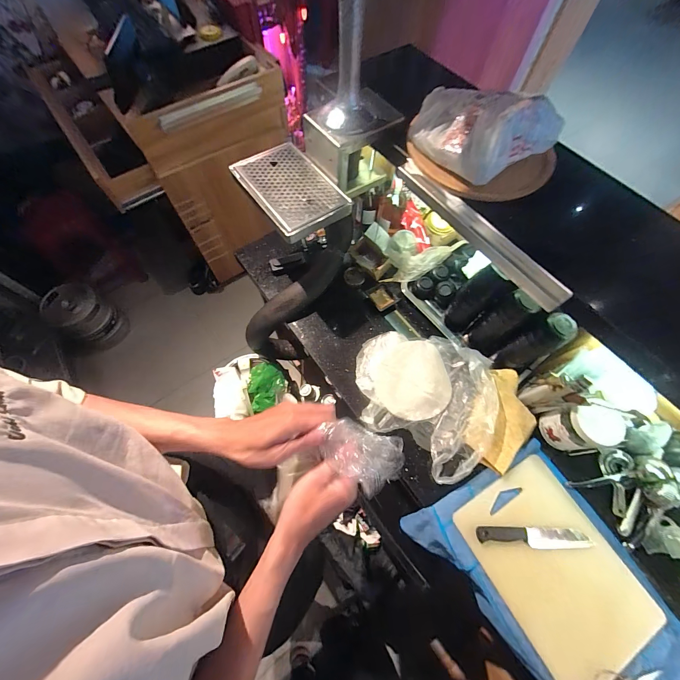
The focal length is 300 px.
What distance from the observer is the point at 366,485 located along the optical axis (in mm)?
327

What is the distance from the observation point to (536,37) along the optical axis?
1.534 meters

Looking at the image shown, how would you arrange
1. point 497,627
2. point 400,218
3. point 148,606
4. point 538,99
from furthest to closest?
point 400,218, point 497,627, point 538,99, point 148,606

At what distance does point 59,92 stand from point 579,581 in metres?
2.409

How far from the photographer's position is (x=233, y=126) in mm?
1173

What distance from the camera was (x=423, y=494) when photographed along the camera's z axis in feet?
2.217

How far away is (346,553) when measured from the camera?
0.906m

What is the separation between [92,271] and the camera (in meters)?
1.683

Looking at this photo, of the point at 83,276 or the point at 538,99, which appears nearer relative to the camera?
the point at 538,99

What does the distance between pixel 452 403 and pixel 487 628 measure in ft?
3.093

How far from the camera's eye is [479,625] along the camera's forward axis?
1.056m

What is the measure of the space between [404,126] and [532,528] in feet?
2.908

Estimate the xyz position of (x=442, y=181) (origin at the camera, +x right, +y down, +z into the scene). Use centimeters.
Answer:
(19.3, -29.9, 56.8)

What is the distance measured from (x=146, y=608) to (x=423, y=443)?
23.29 inches

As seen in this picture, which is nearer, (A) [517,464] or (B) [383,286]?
(A) [517,464]

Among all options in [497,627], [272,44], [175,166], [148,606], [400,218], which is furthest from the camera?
[272,44]

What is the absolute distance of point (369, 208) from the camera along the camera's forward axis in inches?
35.14

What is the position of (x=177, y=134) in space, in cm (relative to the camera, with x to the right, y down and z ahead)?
(-56.8, -71.7, 105.3)

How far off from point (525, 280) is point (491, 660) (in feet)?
4.228

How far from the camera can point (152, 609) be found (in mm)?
208

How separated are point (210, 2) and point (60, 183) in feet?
3.582

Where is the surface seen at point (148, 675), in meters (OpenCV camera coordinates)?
(-0.114, 0.200, 0.180)

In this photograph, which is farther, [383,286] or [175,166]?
[175,166]
